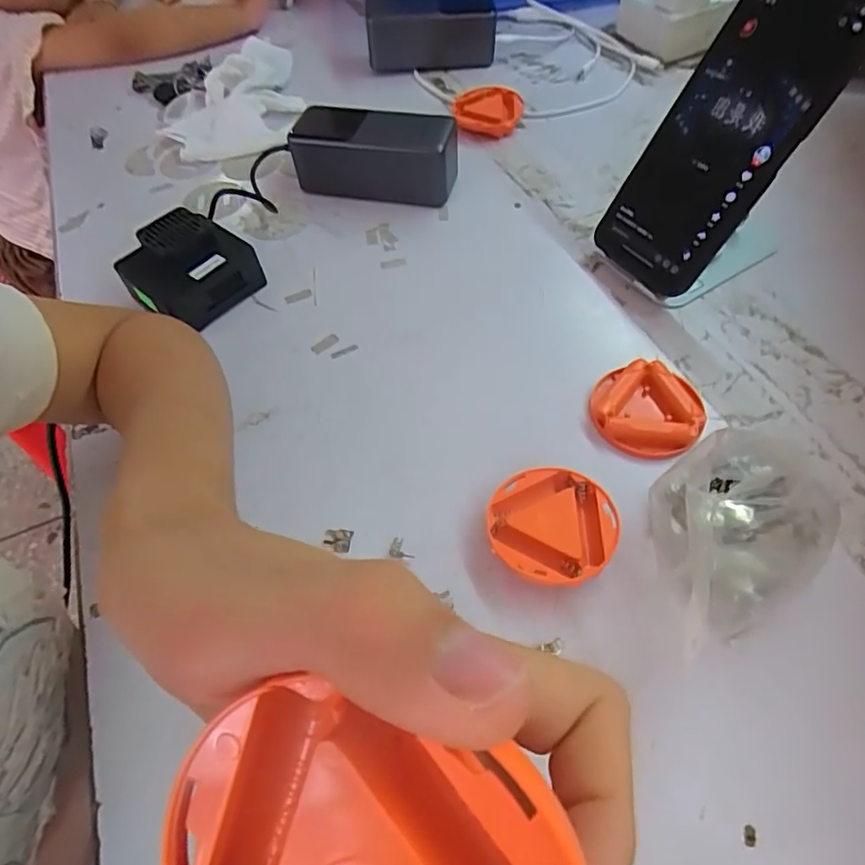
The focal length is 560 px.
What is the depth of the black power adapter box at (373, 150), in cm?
45.8
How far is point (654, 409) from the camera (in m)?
0.324
